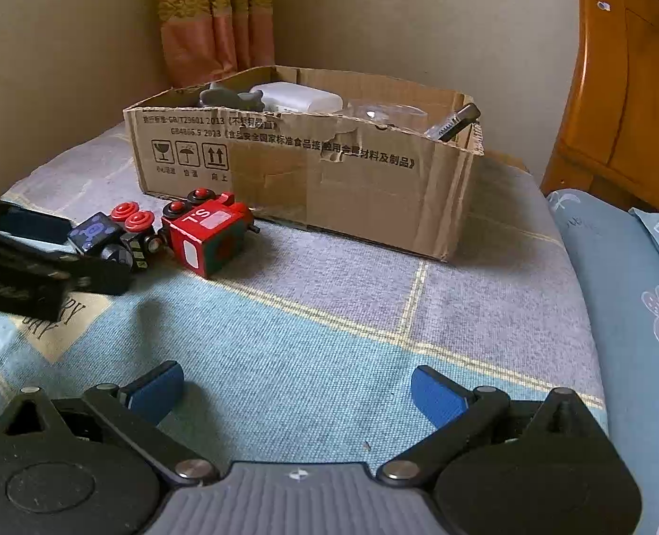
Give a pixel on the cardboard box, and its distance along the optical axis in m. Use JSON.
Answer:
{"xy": [349, 188], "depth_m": 0.205}

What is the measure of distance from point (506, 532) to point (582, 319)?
0.217 metres

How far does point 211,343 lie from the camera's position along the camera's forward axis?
0.528 feet

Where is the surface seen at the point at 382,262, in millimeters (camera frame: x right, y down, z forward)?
(33, -3, 218)

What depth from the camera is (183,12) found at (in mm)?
518

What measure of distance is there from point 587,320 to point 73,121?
0.792m

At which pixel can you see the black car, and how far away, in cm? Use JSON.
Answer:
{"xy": [96, 235], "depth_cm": 17.4}

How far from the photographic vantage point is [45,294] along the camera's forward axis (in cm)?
10.3

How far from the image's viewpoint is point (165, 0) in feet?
1.665

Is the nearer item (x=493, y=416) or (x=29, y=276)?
(x=493, y=416)

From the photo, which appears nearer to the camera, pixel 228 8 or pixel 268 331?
pixel 268 331

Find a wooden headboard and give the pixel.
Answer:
(632, 103)

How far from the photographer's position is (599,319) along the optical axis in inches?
13.66

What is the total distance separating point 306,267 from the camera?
208 mm

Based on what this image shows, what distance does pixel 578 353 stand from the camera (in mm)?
171

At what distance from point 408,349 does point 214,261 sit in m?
0.117

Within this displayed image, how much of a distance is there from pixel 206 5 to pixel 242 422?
0.716 m

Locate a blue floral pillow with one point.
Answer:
(632, 301)

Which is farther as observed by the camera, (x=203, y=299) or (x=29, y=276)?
(x=203, y=299)

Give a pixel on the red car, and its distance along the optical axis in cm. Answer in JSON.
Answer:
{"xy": [209, 240], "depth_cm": 18.3}

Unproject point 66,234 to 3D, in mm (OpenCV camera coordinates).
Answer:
(-164, -23, 177)

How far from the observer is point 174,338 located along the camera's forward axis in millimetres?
161
